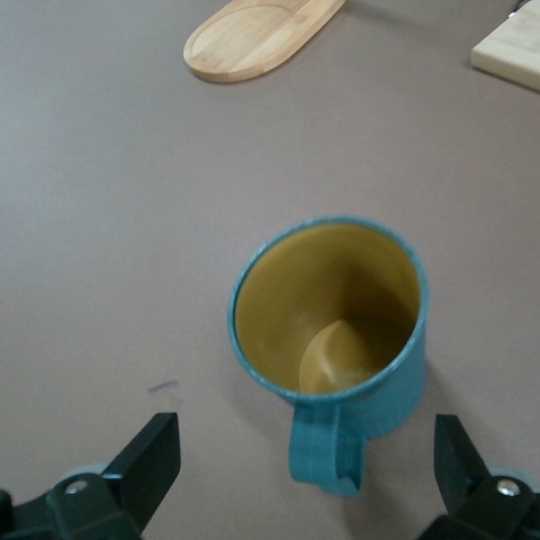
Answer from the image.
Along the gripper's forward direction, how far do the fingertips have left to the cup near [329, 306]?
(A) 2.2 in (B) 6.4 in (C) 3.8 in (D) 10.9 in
(C) 3.8 in
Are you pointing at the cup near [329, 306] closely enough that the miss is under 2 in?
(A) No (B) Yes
(B) Yes
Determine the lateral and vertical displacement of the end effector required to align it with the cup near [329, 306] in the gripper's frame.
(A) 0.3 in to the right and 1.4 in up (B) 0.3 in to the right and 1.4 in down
(A) 0.3 in to the right and 1.4 in up
